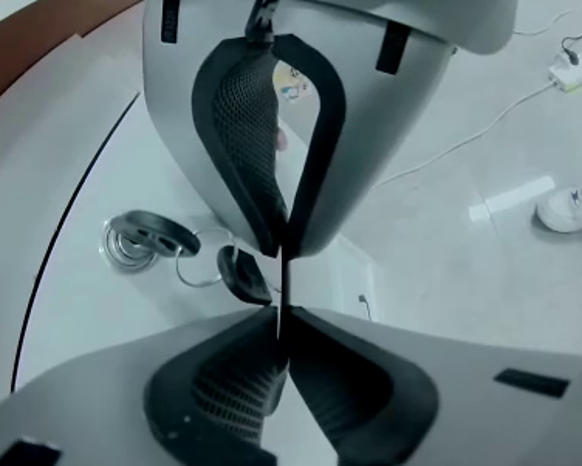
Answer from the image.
At what distance from the camera does the point at column 378, row 71 appear? Reply in plain English. -> The distance between the lens and the point at column 378, row 71 is 2.8 inches.
How far into the scene is the point at column 426, row 42, counting from the camera? Reply in plain English. -> The range from the camera to the point at column 426, row 42 is 2.4 inches.
Is the point at column 395, row 59 more remote from the camera than the point at column 234, row 192? -> No.
Measure how far the point at column 378, row 71 and the point at column 395, row 59 are from each other. Reply in plain English. -> As the crow flies, the point at column 378, row 71 to the point at column 395, row 59 is 0.3 inches.
For the log: distance between the point at column 426, row 42 and the point at column 147, row 23? Reply in plain English. -> The estimated distance from the point at column 147, row 23 to the point at column 426, row 42 is 4.6 inches.
Quick one: depth of the point at column 373, row 65? Reply in plain English. -> The picture puts the point at column 373, row 65 at a depth of 2.8 inches.
Depth reading at the point at column 147, row 23? Reply in plain English. -> Seen from the camera, the point at column 147, row 23 lies at a depth of 2.6 inches.
